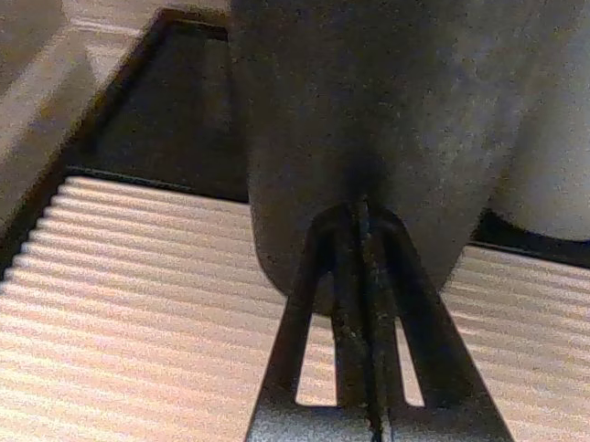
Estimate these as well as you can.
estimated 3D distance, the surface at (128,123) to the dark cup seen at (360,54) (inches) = 6
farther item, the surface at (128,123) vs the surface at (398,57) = surface at (128,123)
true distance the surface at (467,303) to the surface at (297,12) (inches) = 4
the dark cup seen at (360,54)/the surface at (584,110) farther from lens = surface at (584,110)
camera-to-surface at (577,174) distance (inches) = 7
